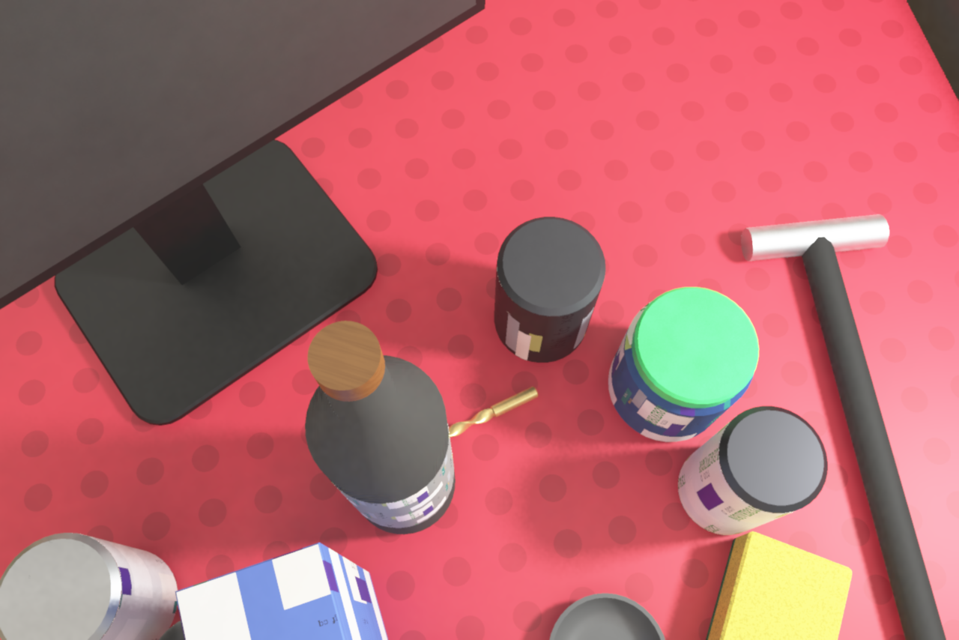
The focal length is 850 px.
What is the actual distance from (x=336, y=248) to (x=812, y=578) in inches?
16.75

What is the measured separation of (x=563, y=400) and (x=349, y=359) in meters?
0.330

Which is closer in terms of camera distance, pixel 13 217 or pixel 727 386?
pixel 13 217

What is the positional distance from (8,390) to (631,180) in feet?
1.723

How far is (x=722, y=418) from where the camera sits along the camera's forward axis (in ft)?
2.121

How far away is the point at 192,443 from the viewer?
0.639m

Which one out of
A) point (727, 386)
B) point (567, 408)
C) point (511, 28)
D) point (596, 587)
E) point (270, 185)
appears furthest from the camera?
point (511, 28)

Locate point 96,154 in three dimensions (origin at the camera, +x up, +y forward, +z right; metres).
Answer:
(0.095, 0.490, -0.221)

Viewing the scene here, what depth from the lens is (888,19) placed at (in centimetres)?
77.9

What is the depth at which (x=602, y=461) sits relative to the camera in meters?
0.635

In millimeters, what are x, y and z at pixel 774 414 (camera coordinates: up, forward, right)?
(-58, 523, 182)

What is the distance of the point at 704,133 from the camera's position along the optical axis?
735 millimetres

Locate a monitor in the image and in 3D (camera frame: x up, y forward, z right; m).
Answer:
[144, 155], at (0.100, 0.516, -0.203)

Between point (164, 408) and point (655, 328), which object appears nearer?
point (655, 328)

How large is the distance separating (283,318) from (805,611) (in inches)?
16.89

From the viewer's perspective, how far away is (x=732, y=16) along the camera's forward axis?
77.9 cm

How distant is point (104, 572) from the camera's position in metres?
0.501

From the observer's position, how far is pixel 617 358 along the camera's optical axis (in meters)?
0.610
